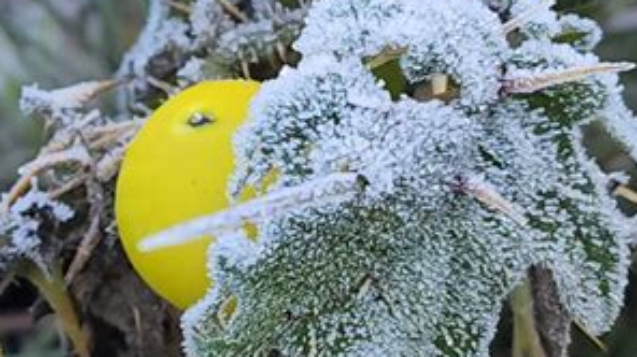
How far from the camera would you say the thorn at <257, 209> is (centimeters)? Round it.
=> ~23 centimeters
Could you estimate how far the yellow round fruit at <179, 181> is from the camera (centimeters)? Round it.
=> ~25 centimeters
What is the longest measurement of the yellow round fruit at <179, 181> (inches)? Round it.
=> ~1 inch
